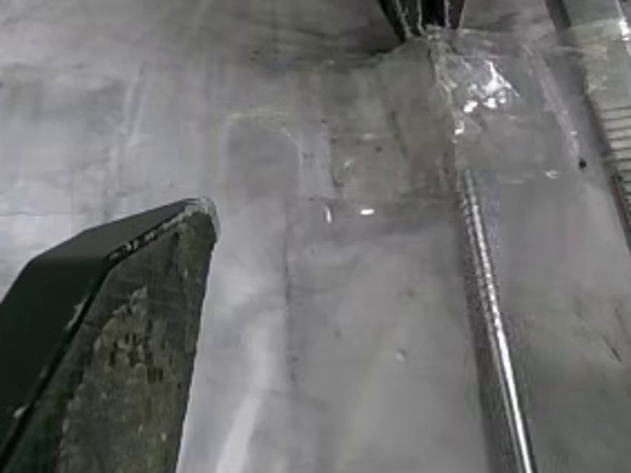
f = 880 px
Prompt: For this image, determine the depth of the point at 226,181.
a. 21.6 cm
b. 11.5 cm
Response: b.

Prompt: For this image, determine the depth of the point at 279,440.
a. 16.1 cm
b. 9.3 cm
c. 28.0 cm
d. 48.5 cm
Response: b.

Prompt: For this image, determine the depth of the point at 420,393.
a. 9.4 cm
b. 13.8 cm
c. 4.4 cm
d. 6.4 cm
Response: a.

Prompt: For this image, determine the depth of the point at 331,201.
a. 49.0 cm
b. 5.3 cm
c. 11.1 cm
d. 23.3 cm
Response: c.

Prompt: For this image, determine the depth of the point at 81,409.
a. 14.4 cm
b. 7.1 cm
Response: b.

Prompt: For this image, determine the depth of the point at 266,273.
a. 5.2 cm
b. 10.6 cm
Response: b.

